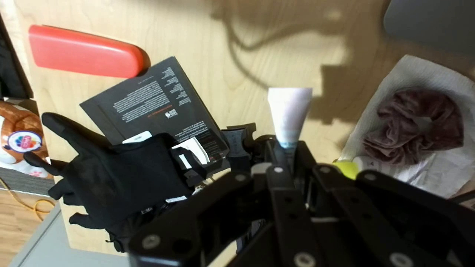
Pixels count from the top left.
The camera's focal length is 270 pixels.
Give me the range from the camera to the black glove. Around 337mm
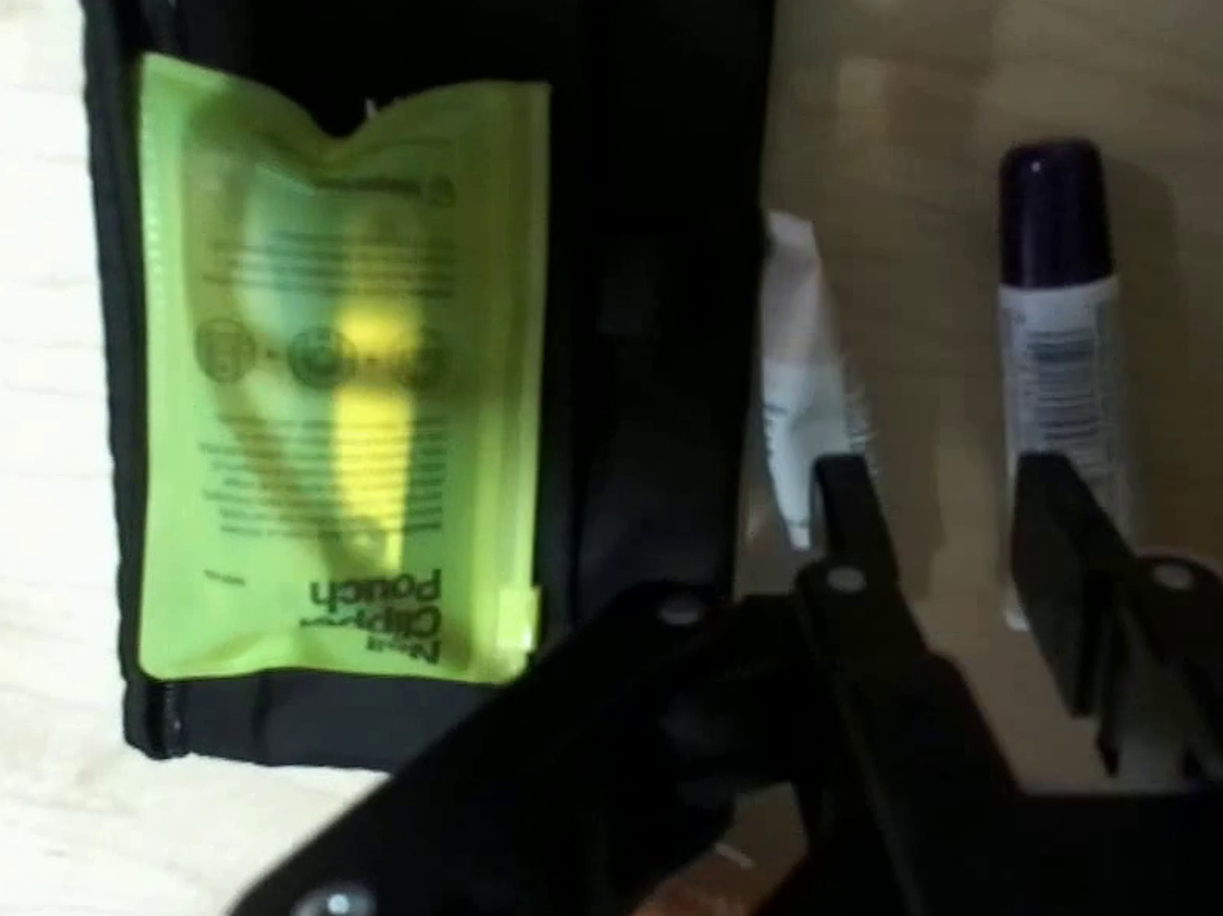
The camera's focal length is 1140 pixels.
Give me the range from the camera to the black case. Around 186mm
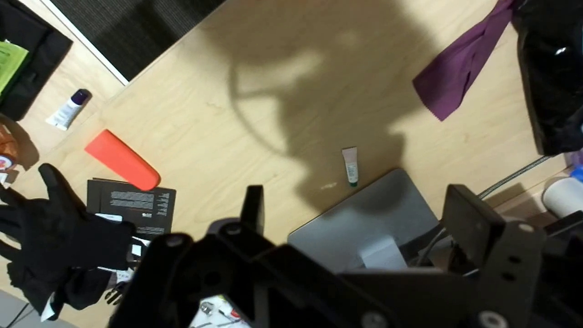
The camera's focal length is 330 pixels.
Give me the range from the camera to the red case. Around 481mm
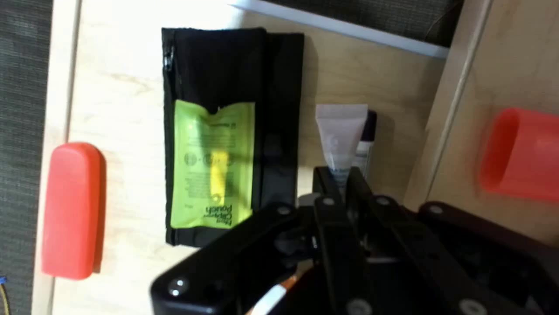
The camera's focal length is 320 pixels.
Give me the range from the camera to the black pouch. Around 235mm
